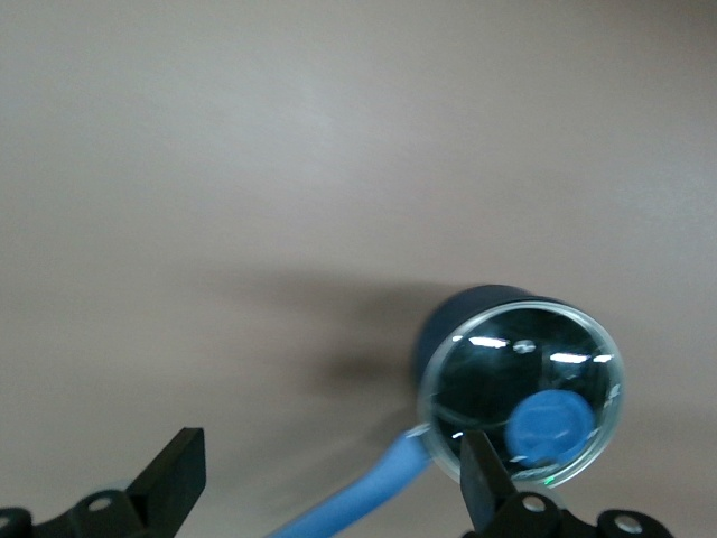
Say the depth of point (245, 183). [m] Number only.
0.40
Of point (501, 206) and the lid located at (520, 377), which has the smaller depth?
lid located at (520, 377)
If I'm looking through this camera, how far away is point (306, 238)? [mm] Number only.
411
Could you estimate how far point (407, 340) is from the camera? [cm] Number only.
43
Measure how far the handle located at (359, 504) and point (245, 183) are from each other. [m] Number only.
0.30
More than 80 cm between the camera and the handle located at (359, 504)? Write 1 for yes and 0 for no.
0
